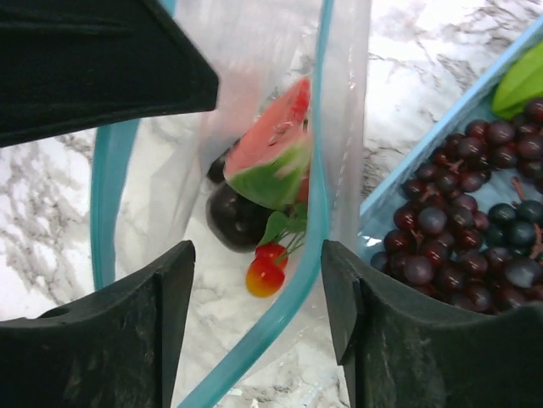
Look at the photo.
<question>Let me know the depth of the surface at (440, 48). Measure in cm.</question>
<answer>32.1 cm</answer>
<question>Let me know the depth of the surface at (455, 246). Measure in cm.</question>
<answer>25.0 cm</answer>
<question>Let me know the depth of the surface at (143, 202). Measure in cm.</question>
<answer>35.8 cm</answer>
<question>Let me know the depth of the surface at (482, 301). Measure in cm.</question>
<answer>22.6 cm</answer>
